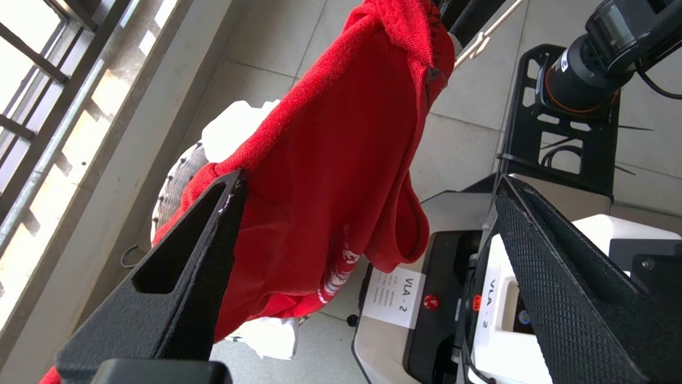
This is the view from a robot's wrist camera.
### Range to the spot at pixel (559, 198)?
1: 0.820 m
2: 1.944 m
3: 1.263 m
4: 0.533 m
4

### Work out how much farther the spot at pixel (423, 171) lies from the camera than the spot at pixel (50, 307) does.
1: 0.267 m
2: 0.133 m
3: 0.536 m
1

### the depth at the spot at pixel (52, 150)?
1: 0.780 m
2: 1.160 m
1

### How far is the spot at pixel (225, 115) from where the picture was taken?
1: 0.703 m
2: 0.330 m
1

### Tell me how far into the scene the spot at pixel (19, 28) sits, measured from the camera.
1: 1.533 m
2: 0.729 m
2

